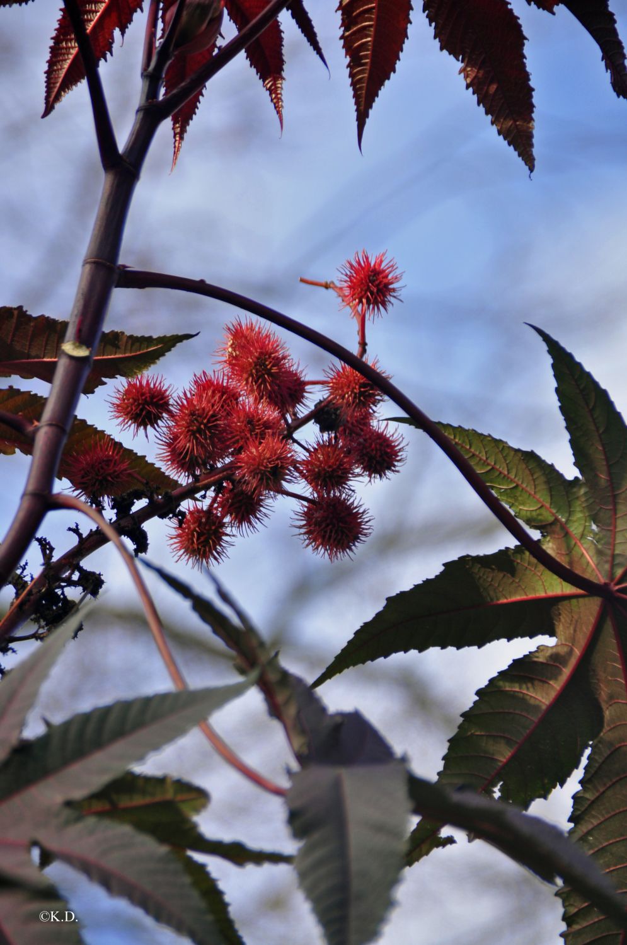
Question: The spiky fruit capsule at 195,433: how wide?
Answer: 0.03 m.

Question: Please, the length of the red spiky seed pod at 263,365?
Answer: 0.04 m.

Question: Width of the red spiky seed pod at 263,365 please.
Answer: 0.02 m.

